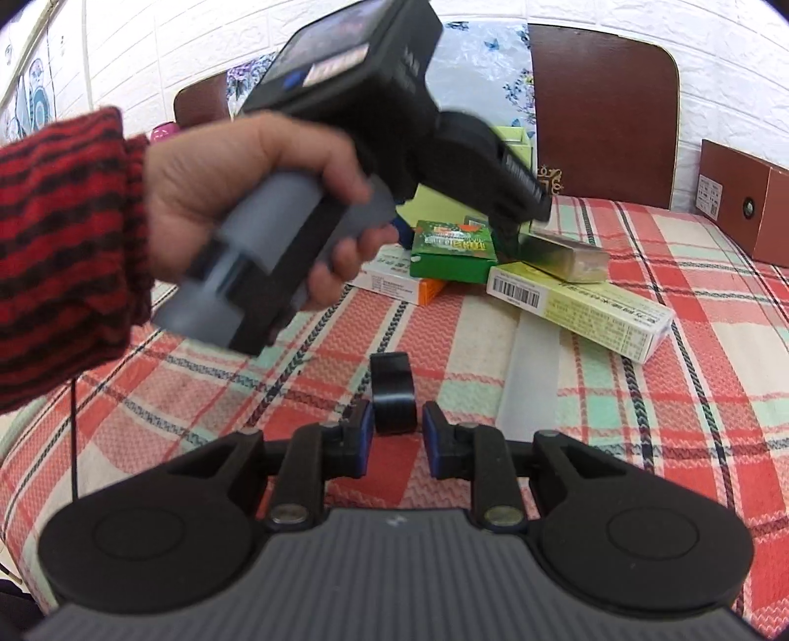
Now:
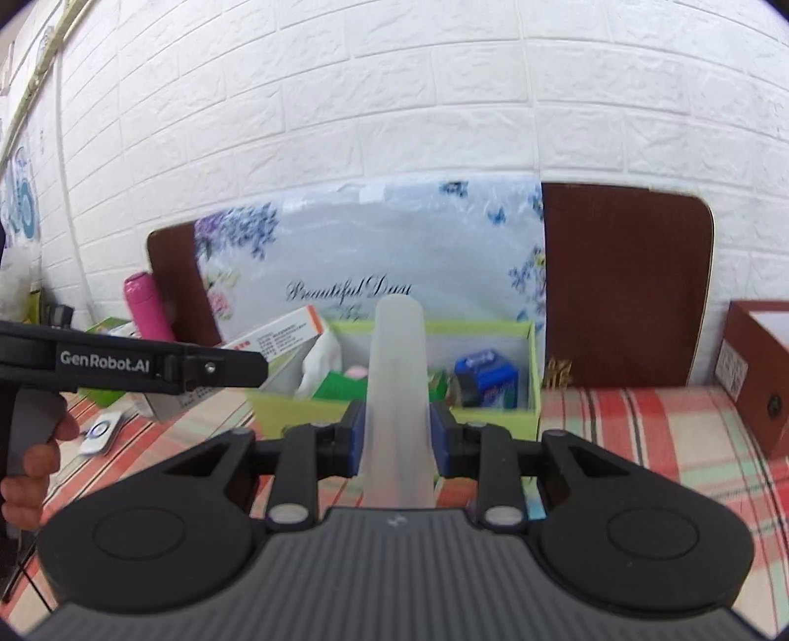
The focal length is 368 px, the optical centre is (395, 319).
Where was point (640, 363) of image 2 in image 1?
[624, 179]
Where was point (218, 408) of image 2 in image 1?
hidden
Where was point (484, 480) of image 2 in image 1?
on the gripper
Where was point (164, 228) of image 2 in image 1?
[195, 83]
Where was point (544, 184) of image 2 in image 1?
[530, 24]
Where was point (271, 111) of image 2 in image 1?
out of view
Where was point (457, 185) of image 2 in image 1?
[460, 23]
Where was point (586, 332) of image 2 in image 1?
[572, 143]
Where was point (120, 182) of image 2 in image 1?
[151, 56]
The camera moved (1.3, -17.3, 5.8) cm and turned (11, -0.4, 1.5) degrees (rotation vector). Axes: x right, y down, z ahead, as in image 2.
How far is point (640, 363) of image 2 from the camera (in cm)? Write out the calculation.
Match in image 1: (624, 179)
Lens distortion: too large to triangulate
Depth ≈ 37.4 cm
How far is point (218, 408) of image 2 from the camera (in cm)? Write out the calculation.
Match in image 1: hidden, so can't triangulate
Depth ≈ 47.0 cm
